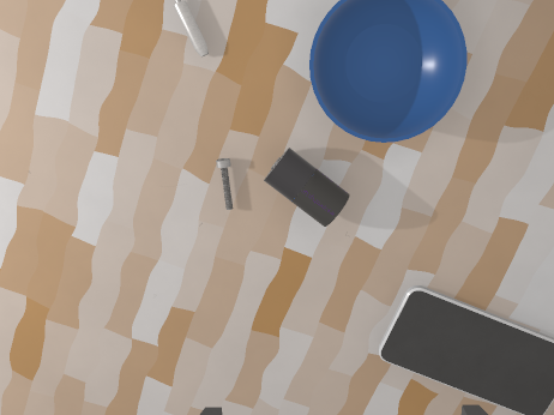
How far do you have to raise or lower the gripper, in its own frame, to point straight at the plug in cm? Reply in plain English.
Looking through the wrist camera, the vertical separation between the gripper's forward line and the plug is 10.9 centimeters up.

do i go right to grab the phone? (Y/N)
Y.

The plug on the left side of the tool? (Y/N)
Y.

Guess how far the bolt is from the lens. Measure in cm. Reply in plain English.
The range from the camera to the bolt is 41.9 centimeters.

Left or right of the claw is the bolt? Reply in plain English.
The bolt lies to the gripper's left.

